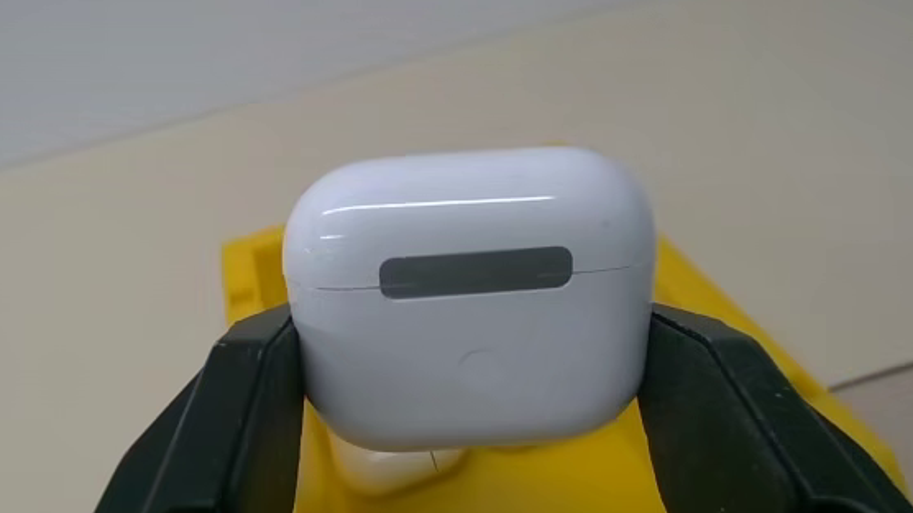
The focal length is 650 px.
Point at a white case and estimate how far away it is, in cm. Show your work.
Location: (468, 288)
Edge pixels: (292, 310), (651, 288)
Size in the image = sqrt((651 - 292)^2 + (310 - 288)^2) = 360 px
Actual size ≈ 4.7 cm
Depth = focal length * actual size / size in the image = 650 * 4.7 / 360 = 8.5 cm
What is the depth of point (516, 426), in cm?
8.8
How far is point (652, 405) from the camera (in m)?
0.09
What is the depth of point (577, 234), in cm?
8.0
